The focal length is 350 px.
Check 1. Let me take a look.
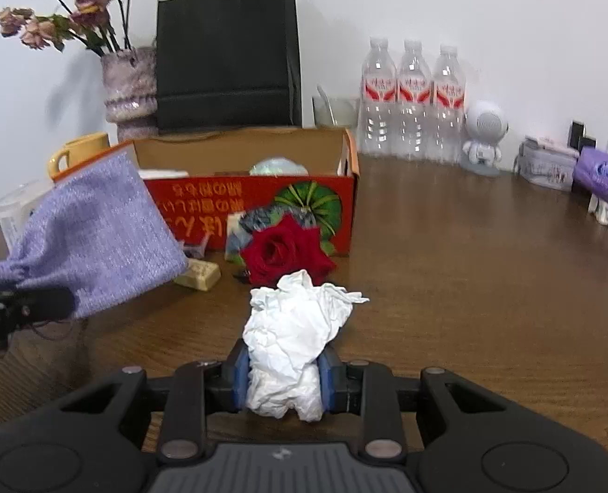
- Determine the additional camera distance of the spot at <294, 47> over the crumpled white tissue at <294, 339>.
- 39.4 cm.
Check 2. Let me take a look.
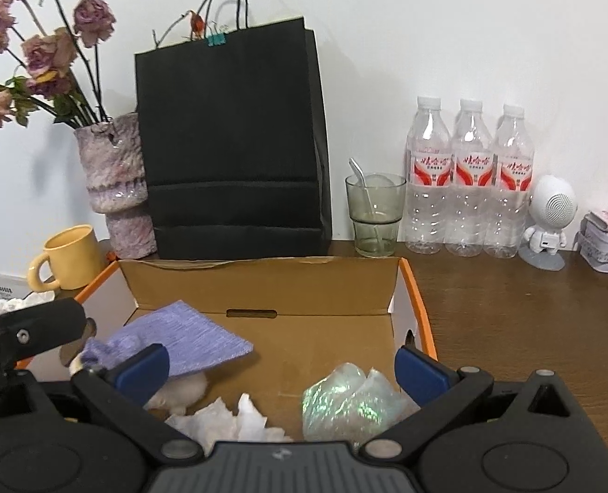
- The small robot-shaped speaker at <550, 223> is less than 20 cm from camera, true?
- No.
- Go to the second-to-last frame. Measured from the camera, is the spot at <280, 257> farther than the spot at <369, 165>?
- No.
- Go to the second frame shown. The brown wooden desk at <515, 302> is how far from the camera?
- 36.8 cm.
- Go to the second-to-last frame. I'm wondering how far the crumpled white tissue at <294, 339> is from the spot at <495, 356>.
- 14.0 cm.
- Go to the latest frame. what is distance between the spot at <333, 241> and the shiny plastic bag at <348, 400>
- 36.4 cm.
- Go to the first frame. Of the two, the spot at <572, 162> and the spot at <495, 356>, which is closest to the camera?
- The spot at <495, 356>.
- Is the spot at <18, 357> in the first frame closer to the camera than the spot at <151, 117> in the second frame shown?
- Yes.
